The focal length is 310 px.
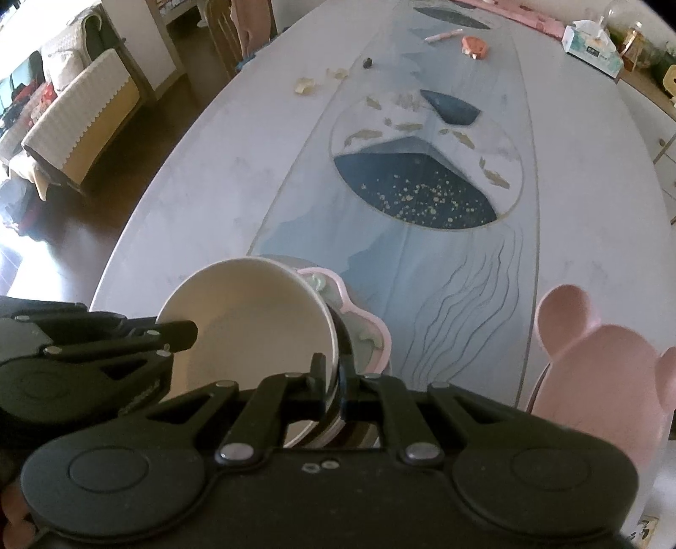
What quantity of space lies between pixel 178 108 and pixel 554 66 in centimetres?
199.1

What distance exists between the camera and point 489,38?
1.518 ft

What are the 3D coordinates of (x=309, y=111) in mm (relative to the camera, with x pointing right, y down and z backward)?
(-31, -243, -387)

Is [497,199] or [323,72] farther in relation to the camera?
[323,72]

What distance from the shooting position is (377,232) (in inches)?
12.39

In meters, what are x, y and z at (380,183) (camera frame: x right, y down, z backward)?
(0.055, -0.117, -0.335)

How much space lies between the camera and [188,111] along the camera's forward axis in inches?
61.86

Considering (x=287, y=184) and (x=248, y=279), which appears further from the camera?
(x=287, y=184)

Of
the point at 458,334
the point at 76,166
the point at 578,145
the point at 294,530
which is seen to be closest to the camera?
the point at 294,530

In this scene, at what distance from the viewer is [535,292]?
278mm

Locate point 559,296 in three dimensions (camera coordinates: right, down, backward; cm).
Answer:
(19.1, 0.7, -21.5)

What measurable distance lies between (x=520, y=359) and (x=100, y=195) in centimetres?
199.9

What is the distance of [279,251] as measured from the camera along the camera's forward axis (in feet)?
1.040

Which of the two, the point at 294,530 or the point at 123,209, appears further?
the point at 123,209

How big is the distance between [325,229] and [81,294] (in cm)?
152.9

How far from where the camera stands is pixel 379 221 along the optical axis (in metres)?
0.319

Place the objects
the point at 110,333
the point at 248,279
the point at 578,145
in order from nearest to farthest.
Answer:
the point at 110,333 → the point at 248,279 → the point at 578,145

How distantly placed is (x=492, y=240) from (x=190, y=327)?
0.295 meters

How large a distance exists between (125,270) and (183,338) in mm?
240

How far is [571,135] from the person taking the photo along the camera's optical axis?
35.1cm

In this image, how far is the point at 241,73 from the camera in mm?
445

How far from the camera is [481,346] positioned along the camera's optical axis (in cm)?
26.7

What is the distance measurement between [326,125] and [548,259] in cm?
31.8
